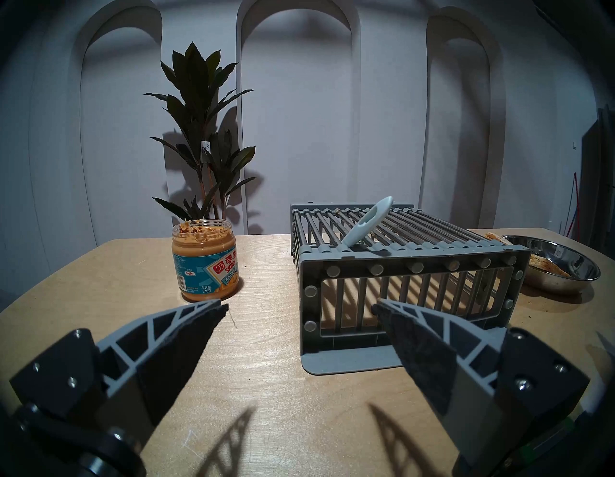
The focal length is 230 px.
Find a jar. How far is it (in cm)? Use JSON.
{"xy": [203, 244], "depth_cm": 25.3}
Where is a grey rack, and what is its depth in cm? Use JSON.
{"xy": [417, 259], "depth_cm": 17.8}
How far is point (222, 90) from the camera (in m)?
1.36
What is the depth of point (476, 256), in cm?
18.6
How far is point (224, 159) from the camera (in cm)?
142.8
